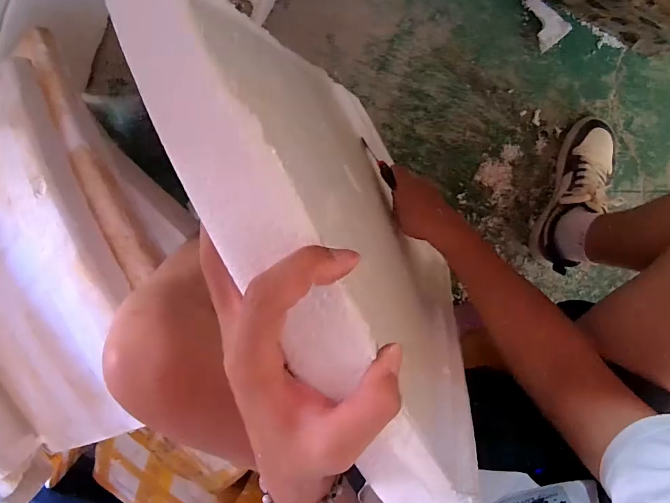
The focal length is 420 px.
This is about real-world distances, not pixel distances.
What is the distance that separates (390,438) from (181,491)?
1.04 m

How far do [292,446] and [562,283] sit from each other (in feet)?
2.32

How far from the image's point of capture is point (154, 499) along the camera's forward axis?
3.300ft

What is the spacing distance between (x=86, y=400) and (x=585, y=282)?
0.91m

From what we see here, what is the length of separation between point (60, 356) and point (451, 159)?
2.385 feet

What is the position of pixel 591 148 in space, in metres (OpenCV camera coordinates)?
(0.423, -0.179, 0.597)

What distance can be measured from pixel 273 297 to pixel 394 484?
132 mm

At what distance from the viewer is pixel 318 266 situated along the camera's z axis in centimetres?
17.6

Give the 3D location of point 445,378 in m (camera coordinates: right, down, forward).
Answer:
(0.102, 0.118, 0.370)

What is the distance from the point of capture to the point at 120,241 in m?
0.52

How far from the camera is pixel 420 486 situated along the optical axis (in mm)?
211

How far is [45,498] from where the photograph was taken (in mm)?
945

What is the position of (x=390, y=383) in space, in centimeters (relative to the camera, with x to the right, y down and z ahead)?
(2.6, 6.2, 19.1)

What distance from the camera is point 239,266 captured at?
0.656 feet

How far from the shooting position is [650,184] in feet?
2.09

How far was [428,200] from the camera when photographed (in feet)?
1.76

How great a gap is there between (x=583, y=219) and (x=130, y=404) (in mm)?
645

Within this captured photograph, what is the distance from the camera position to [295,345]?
0.664ft
